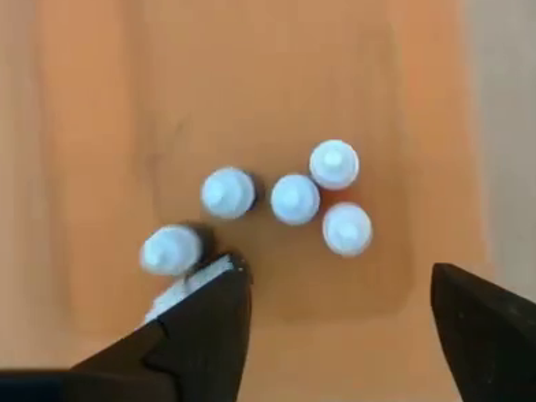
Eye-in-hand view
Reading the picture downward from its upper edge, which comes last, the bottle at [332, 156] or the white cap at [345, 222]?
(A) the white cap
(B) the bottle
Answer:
A
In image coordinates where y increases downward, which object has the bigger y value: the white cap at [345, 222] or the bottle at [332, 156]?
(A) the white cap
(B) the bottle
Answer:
A
